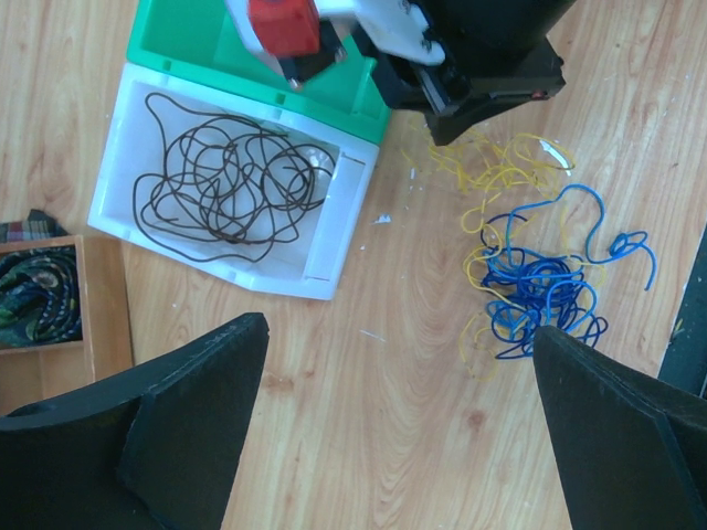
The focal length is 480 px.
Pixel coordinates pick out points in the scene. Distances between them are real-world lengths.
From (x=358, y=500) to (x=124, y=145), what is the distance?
33.3 centimetres

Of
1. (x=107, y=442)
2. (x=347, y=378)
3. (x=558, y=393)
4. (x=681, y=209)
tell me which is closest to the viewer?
(x=107, y=442)

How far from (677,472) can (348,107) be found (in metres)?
0.35

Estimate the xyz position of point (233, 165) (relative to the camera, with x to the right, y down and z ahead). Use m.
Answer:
(-0.097, -0.082, 0.402)

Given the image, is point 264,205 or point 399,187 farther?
point 264,205

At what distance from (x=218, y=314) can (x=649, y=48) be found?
0.40 m

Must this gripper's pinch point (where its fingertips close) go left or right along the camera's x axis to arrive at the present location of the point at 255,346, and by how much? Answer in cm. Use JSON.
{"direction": "left", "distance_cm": 4.3}

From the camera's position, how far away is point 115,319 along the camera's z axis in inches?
17.17

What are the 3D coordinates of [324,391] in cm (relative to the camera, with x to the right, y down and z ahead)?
(-2.4, 10.6, 40.3)

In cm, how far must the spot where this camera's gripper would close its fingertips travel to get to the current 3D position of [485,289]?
22.2

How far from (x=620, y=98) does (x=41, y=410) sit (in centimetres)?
36.5

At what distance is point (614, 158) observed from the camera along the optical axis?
32.2cm

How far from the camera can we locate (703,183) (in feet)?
1.00

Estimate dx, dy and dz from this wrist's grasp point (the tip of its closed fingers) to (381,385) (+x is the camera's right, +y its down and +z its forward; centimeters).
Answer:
(0.9, 7.8, 23.8)

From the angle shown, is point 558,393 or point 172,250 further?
point 172,250

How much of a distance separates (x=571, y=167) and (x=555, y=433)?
26.3cm

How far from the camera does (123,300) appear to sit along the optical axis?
45.0 centimetres

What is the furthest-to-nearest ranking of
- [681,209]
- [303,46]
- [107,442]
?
[681,209], [303,46], [107,442]

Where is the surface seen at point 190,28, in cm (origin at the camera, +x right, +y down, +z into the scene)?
(-12.3, -18.1, 37.7)

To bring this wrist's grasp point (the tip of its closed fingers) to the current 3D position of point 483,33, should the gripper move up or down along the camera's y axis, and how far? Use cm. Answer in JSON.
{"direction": "up", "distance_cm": 11.9}

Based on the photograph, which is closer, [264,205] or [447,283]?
[447,283]

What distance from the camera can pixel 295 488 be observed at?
0.42m

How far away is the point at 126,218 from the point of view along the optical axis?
374mm

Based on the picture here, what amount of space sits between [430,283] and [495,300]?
0.05 meters

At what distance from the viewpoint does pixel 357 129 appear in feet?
1.09

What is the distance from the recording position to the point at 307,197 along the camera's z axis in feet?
1.28

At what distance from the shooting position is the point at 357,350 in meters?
0.39
